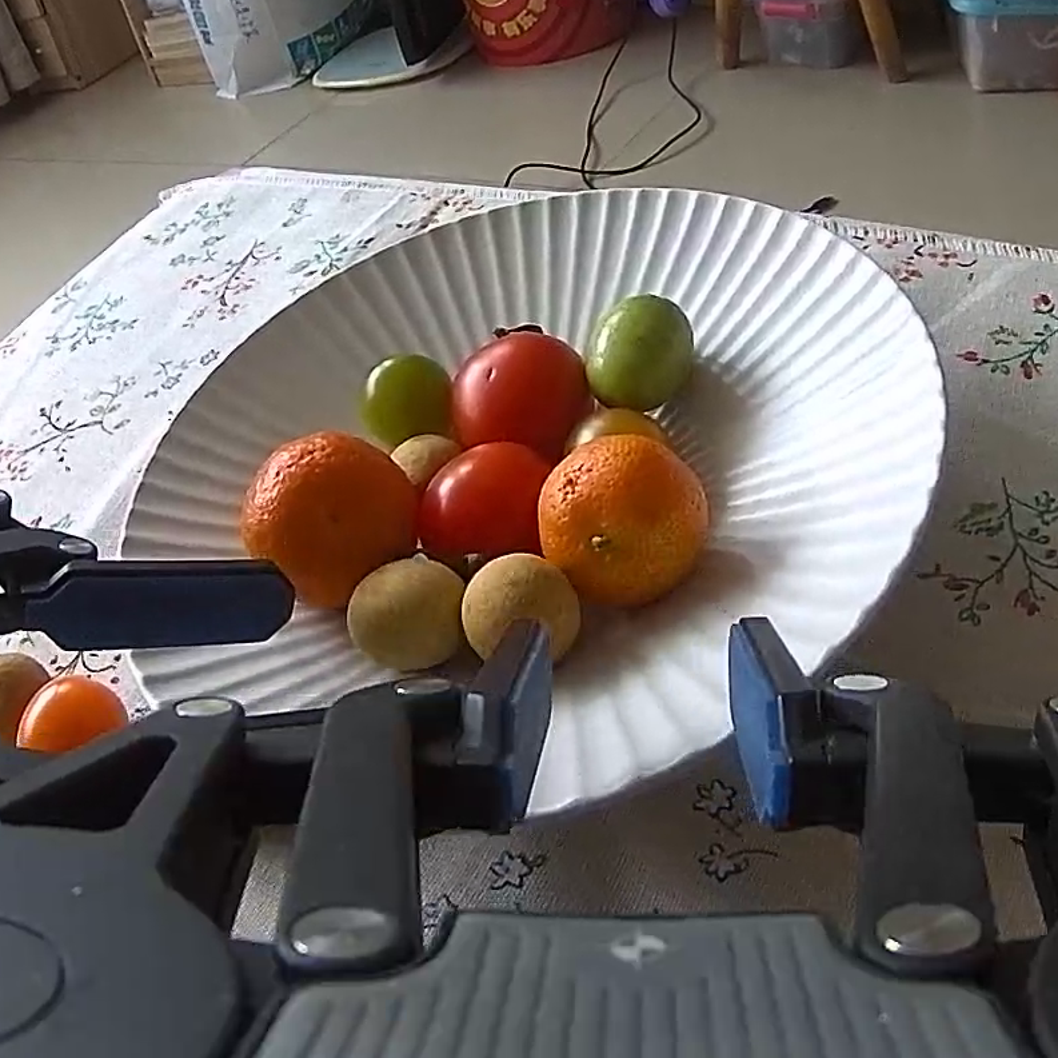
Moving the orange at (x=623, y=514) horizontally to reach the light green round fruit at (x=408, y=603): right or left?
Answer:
left
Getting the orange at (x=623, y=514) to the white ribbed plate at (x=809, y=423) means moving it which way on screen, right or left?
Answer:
right
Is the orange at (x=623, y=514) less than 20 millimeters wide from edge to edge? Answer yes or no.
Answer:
no
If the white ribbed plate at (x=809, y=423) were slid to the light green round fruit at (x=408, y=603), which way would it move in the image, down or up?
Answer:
down
